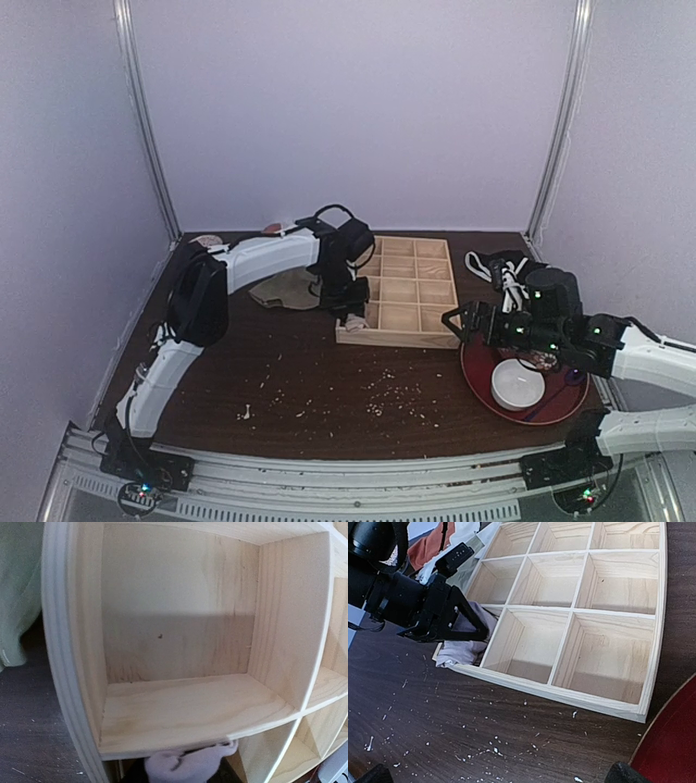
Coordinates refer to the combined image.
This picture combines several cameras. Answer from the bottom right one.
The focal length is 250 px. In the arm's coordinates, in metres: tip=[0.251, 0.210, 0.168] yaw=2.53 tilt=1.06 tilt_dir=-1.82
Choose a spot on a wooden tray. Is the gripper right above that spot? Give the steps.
Wooden tray: at (552, 691)
Going straight down, the gripper lands at: (591, 776)
Error right in the image ≈ -0.013 m
Error up in the image ≈ 0.078 m
Image right, in the arm's axes = (cos(yaw), sin(yaw)) = (cos(2.53), sin(2.53)) = (-0.819, 0.574)
Image up, in the arm's axes = (-sin(yaw), cos(yaw)) = (-0.574, -0.819)
Move = error right × image right + error up × image up = -0.013 × (-0.819, 0.574) + 0.078 × (-0.574, -0.819) = (-0.034, -0.071) m
New position = tip + move = (0.251, 0.210) + (-0.034, -0.071) = (0.217, 0.139) m
Length of the move = √((-0.034)² + (-0.071)²) = 0.079 m
Lined up (within 0.02 m)? 0.079 ≥ 0.02, so no
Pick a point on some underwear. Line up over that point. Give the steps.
Underwear: at (457, 651)
Going straight down, the gripper lands at: (591, 776)
Error right in the image ≈ -0.129 m
Error up in the image ≈ 0.158 m
Image right, in the arm's axes = (cos(yaw), sin(yaw)) = (cos(2.53), sin(2.53)) = (-0.819, 0.574)
Image up, in the arm's axes = (-sin(yaw), cos(yaw)) = (-0.574, -0.819)
Move = error right × image right + error up × image up = -0.129 × (-0.819, 0.574) + 0.158 × (-0.574, -0.819) = (0.015, -0.203) m
New position = tip + move = (0.251, 0.210) + (0.015, -0.203) = (0.266, 0.007) m
Length of the move = √(0.015² + (-0.203)²) = 0.204 m
Already lined up (within 0.02 m)? 0.204 ≥ 0.02, so no
